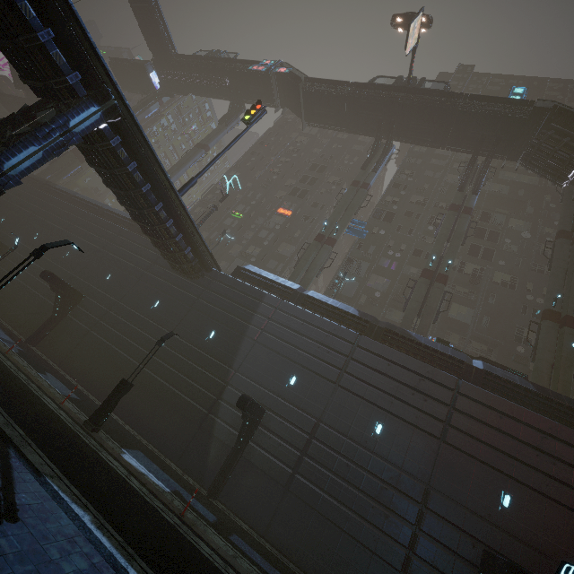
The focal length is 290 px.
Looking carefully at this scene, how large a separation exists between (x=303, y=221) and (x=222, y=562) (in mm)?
36312

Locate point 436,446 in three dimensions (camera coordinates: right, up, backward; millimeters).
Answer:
(7837, -8355, -15062)

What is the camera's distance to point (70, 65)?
1147 centimetres

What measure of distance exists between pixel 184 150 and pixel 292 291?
2695 inches

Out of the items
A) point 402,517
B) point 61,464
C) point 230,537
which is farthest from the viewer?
point 402,517

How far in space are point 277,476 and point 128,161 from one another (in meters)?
18.0

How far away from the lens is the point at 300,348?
18750 millimetres

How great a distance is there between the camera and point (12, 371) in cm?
1409

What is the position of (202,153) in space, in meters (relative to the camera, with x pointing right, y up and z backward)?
(-12.19, 19.16, -41.28)

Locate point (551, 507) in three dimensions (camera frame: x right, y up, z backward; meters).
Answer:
(12.16, -10.14, -13.21)

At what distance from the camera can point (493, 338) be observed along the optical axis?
28312mm

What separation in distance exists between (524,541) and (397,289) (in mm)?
23034

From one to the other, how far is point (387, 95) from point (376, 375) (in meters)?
30.3

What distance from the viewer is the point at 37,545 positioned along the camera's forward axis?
231 inches

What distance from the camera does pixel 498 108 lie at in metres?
27.4

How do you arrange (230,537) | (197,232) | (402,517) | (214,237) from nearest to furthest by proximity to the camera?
1. (230,537)
2. (402,517)
3. (197,232)
4. (214,237)

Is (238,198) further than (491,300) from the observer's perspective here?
Yes

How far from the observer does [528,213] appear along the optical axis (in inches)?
1411

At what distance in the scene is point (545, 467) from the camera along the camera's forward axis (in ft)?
45.3

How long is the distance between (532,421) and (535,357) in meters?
8.24

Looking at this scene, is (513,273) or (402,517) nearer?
(402,517)

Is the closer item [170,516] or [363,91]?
[170,516]

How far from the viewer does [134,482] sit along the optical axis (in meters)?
11.1
